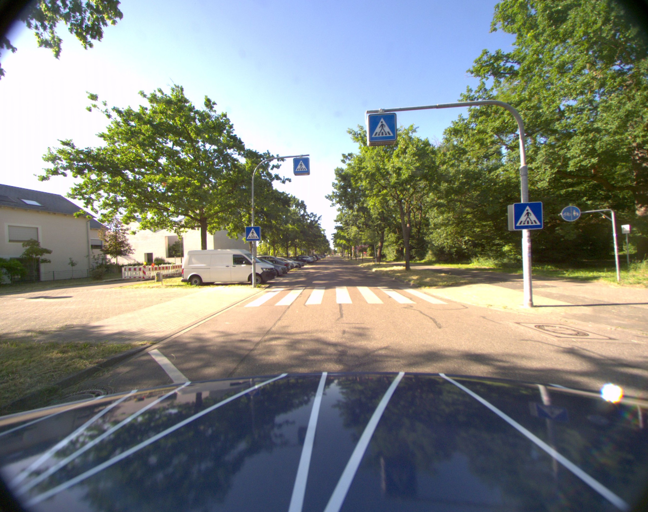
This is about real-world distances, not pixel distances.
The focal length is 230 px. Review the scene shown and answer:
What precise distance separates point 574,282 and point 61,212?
4094 centimetres

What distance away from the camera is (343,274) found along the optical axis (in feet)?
62.0

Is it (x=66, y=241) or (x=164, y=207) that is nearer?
(x=164, y=207)

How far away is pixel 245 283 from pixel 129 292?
5.85 metres

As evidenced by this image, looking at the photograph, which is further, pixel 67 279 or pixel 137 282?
pixel 67 279

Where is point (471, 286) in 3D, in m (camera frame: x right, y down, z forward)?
(6.80, 1.31, 10.62)

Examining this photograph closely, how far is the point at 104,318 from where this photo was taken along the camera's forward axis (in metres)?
6.94

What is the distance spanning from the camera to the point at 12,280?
2026 cm

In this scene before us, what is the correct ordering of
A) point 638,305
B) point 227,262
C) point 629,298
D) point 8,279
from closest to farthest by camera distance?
point 638,305, point 629,298, point 227,262, point 8,279

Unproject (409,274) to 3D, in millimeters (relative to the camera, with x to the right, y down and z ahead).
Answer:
(5969, 1132, 16044)

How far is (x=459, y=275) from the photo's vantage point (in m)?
15.0

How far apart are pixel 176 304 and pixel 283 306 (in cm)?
440

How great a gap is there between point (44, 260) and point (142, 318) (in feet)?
81.3

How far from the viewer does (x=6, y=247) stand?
20.0m

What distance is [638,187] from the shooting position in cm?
1360

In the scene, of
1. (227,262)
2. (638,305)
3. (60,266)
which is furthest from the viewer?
(60,266)

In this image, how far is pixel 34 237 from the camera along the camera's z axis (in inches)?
857

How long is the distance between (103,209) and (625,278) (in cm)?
2853

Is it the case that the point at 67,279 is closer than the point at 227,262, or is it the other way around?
the point at 227,262

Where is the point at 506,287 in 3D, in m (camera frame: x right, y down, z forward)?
(7.89, 1.25, 9.93)

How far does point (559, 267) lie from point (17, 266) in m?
40.5

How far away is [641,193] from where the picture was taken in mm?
13527

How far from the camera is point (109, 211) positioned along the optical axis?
15574 mm
